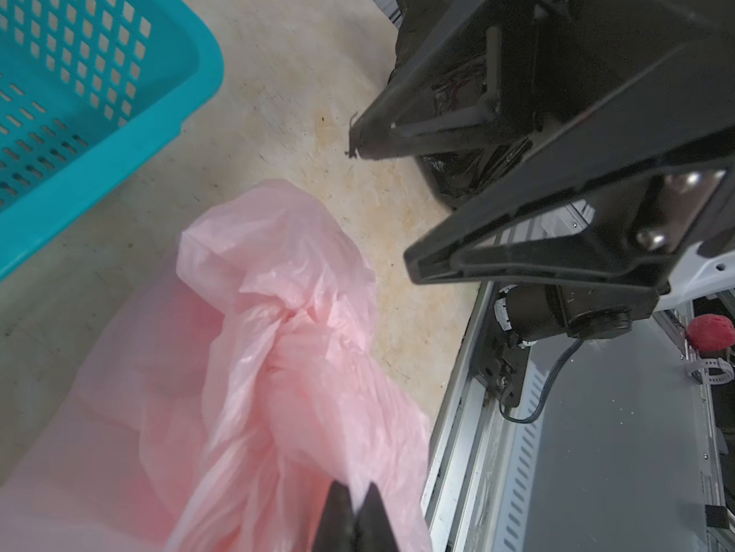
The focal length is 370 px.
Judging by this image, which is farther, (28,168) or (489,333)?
(489,333)

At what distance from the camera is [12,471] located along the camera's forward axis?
169 millimetres

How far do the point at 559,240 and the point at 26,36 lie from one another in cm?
31.2

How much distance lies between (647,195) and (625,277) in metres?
0.030

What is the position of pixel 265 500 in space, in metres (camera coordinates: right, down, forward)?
(-0.026, 0.053, 0.091)

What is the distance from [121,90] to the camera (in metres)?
0.220

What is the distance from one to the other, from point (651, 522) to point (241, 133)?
0.655 m

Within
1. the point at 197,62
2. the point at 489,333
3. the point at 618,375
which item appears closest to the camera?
the point at 197,62

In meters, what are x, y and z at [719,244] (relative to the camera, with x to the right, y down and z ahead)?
(0.107, -0.009, 0.121)

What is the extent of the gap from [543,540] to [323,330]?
39.8 cm

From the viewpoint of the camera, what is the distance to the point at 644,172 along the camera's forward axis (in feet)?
0.295

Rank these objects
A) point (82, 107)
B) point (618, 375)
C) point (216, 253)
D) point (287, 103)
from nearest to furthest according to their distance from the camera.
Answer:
1. point (216, 253)
2. point (82, 107)
3. point (287, 103)
4. point (618, 375)

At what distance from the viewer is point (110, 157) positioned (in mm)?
151

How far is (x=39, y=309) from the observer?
0.641 feet

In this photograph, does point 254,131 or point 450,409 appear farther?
point 450,409

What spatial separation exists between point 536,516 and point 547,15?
41.0 cm

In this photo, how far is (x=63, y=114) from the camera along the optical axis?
22.8 centimetres

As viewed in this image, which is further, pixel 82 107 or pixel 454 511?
pixel 454 511

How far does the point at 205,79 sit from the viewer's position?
0.191 meters

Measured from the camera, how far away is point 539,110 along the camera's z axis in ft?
0.523

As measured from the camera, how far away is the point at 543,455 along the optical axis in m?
0.417

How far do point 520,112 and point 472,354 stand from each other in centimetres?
28.4

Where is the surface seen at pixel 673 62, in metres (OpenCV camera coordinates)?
(0.066, -0.043, 0.085)
